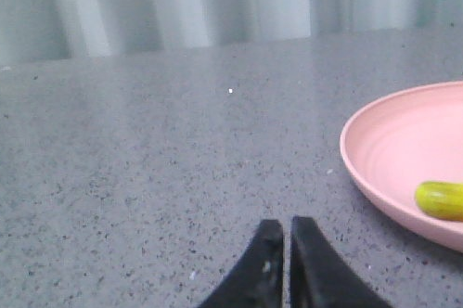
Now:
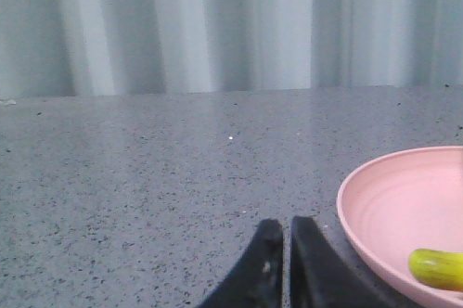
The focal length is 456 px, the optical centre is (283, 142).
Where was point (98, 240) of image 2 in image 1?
[101, 197]
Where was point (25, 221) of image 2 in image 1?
[26, 182]
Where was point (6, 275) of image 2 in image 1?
[10, 235]
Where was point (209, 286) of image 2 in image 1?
[213, 234]
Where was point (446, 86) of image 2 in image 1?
[452, 25]
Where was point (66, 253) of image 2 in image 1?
[69, 211]
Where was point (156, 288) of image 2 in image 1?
[160, 239]
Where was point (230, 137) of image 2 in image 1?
[230, 90]
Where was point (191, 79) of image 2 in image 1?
[187, 34]
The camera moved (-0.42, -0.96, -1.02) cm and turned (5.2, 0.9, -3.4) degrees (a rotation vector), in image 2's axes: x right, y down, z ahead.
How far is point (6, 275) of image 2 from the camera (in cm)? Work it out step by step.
In image 1: (10, 235)
Lens distortion: small
Without the rotation = (10, 235) rotated by (-5.2, -0.9, 3.4) degrees = (-12, 263)
Parallax in x = -12 - 6 = -18 px
Pixels from centre = -12 - 283 = -295 px
Depth = (focal length · move right - pixels from centre · move ahead) / parallax = (456 · (-0.42) - (-295) · (-1.02)) / (-18) = (-191.52 - 300.9) / (-18) = -492.42 / (-18) = 27.4 cm
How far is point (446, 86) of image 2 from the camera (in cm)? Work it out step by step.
In image 1: (452, 25)
Lens distortion: small
Without the rotation = (452, 25) rotated by (-5.2, -0.9, 3.4) degrees = (446, 78)
Parallax in y = 78 - 86 = -8 px, too small to triangulate
Estimated depth ≈ 70.5 cm
